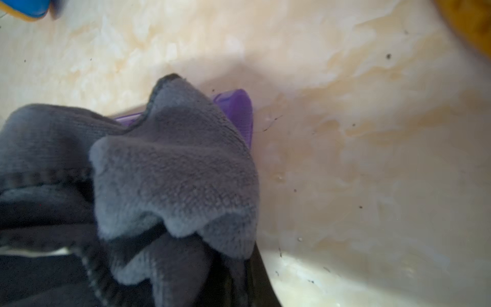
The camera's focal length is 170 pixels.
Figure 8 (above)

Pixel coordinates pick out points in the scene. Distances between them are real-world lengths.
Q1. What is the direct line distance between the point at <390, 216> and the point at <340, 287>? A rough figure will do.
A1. 5 cm

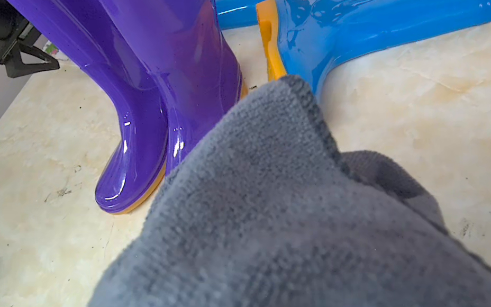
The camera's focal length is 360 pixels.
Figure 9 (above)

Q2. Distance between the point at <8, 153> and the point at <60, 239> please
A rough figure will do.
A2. 27 cm

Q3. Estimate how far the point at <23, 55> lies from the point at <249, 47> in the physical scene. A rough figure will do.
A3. 33 cm

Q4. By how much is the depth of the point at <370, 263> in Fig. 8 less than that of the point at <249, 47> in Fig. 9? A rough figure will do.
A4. 49 cm

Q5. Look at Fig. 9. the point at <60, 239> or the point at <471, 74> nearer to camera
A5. The point at <471, 74>

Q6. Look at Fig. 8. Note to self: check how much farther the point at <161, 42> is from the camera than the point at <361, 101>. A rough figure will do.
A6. 6 cm

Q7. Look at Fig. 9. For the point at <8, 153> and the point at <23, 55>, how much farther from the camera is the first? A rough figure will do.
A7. 18 cm

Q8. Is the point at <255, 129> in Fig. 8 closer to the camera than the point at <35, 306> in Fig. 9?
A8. Yep

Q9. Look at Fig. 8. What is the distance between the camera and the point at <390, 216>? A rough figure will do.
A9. 10 cm

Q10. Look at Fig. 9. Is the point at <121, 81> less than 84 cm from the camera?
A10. Yep

